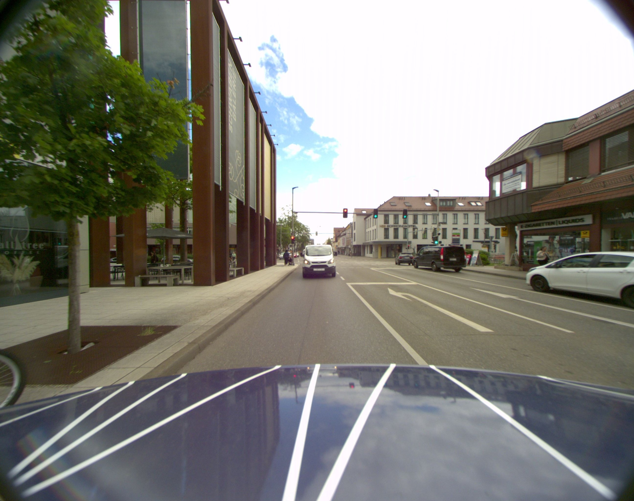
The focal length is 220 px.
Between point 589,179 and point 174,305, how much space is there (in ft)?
62.5

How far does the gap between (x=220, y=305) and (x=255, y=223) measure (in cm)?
1115

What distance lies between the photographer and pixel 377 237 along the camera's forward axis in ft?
162

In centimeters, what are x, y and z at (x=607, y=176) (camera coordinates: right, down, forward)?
(1340, -353, 1030)

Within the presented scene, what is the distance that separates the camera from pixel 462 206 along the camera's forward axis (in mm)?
49949

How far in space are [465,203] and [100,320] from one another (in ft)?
202

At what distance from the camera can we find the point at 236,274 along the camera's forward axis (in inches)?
550

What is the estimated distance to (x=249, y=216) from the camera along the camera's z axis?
14541 mm

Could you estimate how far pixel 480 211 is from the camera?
48.5 metres

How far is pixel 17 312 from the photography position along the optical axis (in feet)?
19.2

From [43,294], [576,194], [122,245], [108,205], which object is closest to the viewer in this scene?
[108,205]

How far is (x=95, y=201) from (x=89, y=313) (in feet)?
14.8

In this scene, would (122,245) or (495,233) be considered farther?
(495,233)

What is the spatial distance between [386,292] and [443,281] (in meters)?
5.16

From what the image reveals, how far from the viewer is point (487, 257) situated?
84.9 feet

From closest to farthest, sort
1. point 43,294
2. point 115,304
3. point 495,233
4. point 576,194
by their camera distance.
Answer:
point 115,304, point 43,294, point 576,194, point 495,233

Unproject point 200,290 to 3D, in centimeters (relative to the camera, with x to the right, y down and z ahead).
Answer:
(-478, 151, 905)

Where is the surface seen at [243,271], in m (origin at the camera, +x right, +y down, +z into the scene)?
(-4.70, 1.15, 13.90)

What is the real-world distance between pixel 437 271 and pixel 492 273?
3317mm

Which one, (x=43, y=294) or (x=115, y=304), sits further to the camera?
(x=43, y=294)

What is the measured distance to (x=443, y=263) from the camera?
49.6 feet

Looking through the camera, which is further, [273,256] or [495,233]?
[495,233]

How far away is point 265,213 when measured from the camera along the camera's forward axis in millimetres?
19999
